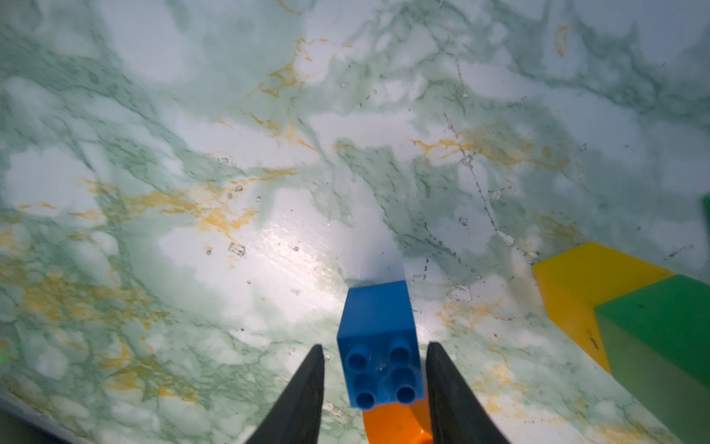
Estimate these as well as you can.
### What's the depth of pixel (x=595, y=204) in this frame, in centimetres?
12.6 centimetres

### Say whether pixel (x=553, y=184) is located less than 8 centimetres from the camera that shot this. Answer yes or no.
no

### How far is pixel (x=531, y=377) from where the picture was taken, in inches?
5.7 inches

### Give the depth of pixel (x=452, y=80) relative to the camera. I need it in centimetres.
11.6 centimetres

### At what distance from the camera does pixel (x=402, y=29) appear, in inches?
4.4 inches

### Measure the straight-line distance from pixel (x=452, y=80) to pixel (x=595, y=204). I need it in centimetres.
9.3 centimetres

